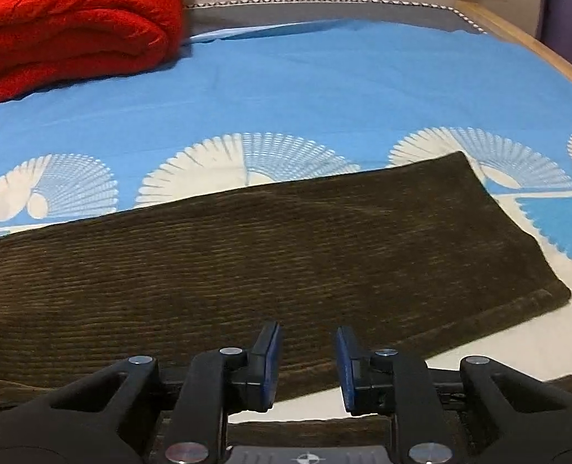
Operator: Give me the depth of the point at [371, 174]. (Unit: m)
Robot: 0.460m
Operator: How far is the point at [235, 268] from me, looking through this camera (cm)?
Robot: 36.5cm
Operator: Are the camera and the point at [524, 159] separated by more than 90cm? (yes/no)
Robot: no
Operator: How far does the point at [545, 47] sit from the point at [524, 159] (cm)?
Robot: 52.4cm
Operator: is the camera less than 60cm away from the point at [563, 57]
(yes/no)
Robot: no
